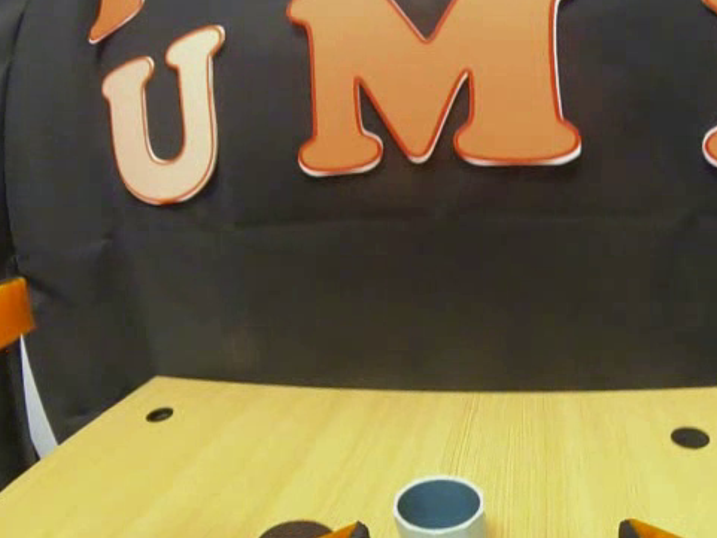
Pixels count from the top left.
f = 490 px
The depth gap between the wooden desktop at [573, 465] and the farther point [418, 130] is 0.107 m.
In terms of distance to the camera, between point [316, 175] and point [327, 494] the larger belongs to point [316, 175].
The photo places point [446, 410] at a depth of 0.647 m.
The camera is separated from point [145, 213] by 0.776 m.
